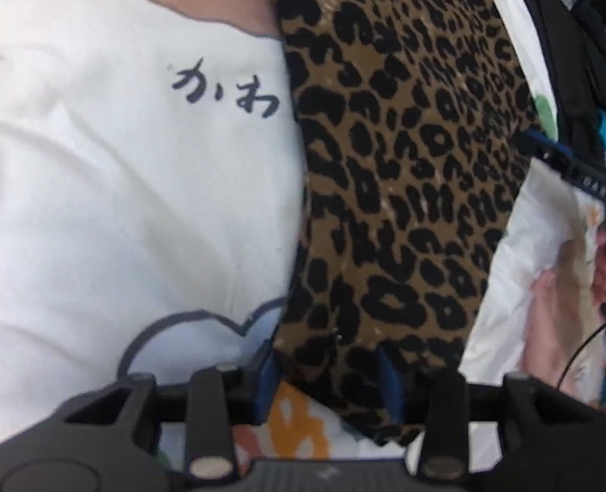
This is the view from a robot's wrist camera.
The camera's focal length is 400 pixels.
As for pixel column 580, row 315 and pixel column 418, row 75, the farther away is pixel column 580, row 315.
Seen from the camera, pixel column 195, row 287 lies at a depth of 5.4 inches.
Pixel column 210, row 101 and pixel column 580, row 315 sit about 19.1 inches from each other.
